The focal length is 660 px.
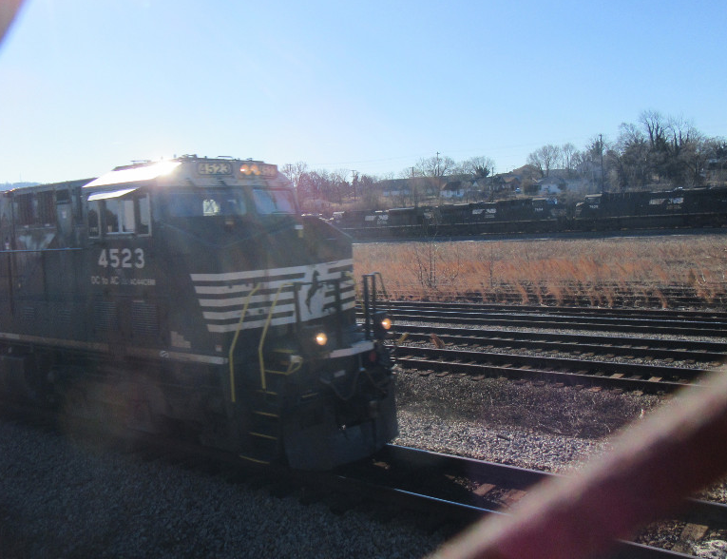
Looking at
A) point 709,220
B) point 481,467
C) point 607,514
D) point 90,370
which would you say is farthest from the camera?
point 709,220

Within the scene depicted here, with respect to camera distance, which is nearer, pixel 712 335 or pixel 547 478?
pixel 547 478

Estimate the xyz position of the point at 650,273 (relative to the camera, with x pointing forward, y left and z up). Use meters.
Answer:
(21.14, -9.25, 0.20)

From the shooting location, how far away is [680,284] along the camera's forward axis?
18929 mm

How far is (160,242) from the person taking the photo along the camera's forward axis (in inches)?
291

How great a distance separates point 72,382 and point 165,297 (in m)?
2.60

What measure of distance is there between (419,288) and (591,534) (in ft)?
67.9

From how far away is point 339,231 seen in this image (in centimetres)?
852

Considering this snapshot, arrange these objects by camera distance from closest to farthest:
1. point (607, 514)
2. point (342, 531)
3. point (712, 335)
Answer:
point (607, 514) → point (342, 531) → point (712, 335)

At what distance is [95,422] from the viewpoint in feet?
29.5

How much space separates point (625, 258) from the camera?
2527 cm

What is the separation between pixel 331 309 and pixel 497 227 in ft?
121

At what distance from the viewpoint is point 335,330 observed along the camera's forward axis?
787 centimetres

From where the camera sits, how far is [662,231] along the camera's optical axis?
1454 inches

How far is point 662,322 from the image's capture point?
45.8ft

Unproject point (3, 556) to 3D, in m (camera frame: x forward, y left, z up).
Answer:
(5.89, 3.16, -2.43)

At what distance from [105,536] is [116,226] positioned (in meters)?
3.45

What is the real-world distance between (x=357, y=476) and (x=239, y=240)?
2845 mm

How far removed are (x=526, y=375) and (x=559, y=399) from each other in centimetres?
103

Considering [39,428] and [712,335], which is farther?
[712,335]

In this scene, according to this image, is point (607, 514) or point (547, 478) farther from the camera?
point (547, 478)

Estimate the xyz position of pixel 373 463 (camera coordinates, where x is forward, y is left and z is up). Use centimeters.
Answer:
(749, -11, -207)

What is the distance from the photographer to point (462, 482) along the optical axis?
6807 millimetres
